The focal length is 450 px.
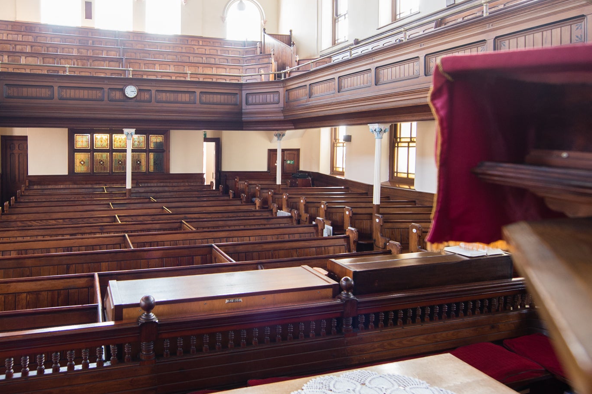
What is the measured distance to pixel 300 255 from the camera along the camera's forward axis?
19.5 feet

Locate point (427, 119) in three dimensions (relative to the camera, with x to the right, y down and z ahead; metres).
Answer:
(2.11, -1.33, 8.01)

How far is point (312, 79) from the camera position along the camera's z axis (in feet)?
31.8

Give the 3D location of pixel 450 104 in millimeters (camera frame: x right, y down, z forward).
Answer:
(333, -211, 1077)

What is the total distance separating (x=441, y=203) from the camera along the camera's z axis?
1.16 m

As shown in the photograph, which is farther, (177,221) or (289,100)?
(289,100)

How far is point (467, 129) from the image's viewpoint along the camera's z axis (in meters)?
1.10

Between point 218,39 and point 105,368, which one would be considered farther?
point 218,39

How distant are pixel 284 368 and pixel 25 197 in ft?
27.8

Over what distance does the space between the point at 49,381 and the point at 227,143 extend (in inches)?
517

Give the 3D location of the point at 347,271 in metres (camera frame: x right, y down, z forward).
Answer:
(0.33, 0.52, 3.36)

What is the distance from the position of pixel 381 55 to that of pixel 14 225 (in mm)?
6452

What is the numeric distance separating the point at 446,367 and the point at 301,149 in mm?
13736

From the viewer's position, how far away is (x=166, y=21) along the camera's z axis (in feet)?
48.5

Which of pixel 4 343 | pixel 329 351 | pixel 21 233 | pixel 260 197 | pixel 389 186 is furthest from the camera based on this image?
pixel 389 186

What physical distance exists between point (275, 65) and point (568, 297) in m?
13.7

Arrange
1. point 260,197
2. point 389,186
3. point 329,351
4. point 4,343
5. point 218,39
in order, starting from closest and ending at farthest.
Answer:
point 4,343
point 329,351
point 260,197
point 389,186
point 218,39

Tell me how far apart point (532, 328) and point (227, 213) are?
16.1ft

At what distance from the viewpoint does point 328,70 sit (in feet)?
30.0

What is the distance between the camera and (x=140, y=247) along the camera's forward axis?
5471mm

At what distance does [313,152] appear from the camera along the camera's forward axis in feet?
51.6

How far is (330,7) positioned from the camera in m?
13.4

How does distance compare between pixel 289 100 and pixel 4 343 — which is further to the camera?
pixel 289 100
